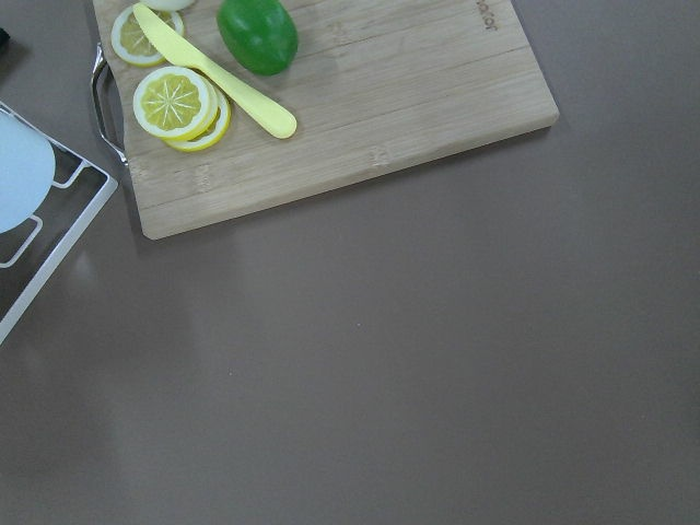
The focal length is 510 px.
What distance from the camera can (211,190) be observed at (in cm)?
37.8

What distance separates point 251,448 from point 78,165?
0.251 meters

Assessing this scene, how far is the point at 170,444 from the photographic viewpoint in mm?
355

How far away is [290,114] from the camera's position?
0.378 m

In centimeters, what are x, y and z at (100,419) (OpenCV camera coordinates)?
(-17.7, 10.9, 35.9)

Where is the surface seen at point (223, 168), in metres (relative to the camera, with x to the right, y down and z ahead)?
(-0.095, -0.072, 0.380)

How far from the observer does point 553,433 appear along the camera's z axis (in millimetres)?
351

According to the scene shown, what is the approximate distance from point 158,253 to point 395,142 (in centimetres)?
19.7

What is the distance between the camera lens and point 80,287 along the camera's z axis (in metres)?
0.380

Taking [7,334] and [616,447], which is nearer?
[616,447]

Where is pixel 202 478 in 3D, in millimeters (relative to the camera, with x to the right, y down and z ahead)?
(-101, 146, 349)

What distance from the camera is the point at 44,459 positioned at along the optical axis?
35.4cm

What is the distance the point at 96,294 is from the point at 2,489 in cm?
14.6

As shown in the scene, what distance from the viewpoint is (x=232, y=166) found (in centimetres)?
38.0

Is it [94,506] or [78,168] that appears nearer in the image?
[94,506]

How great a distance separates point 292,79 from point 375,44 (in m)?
0.071

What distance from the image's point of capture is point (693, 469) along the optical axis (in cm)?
34.4

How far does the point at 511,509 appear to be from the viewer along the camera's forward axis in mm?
342

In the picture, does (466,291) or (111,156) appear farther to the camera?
(111,156)

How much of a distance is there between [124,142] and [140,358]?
163 mm

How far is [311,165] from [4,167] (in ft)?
0.629
